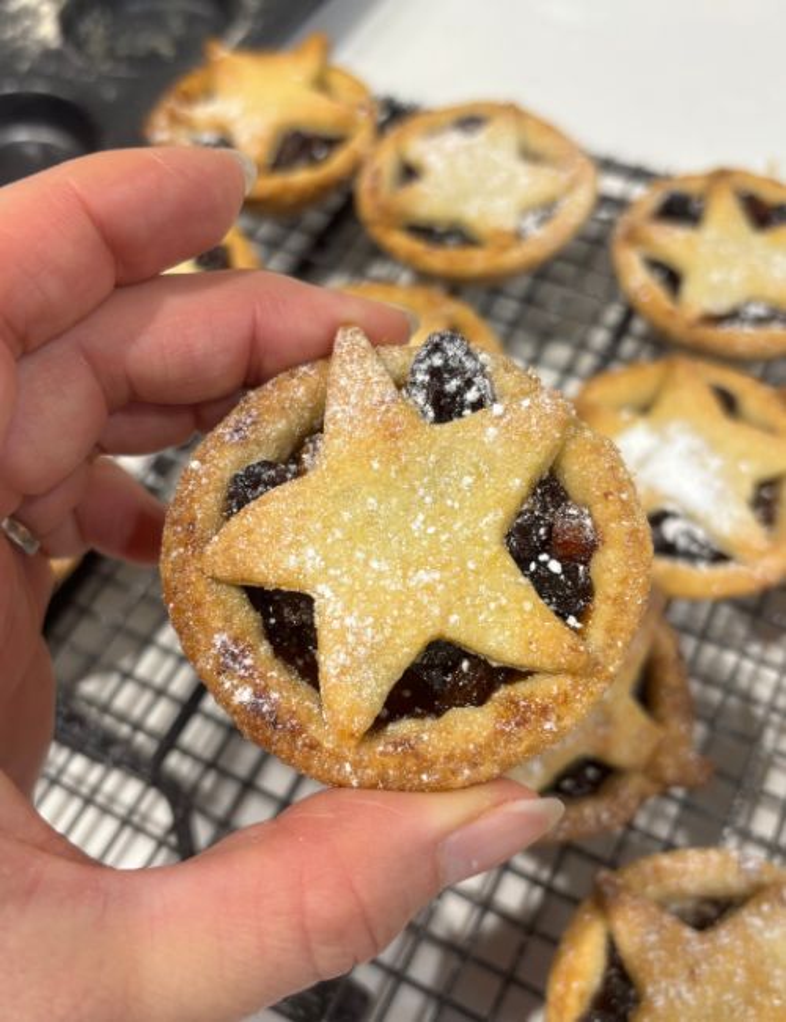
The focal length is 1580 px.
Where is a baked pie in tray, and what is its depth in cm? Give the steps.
Pixel: (407, 563)
Endpoints: (162, 558), (648, 568)
Size in the image = sqrt((648 - 162)^2 + (568 - 558)^2) = 486 px
Real size ≈ 6.7 cm
Distance from the camera = focal length * real size / size in the image = 1580 * 6.7 / 486 = 21.8 cm
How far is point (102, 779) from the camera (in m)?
0.32
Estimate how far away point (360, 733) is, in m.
0.21
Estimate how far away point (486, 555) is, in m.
0.21
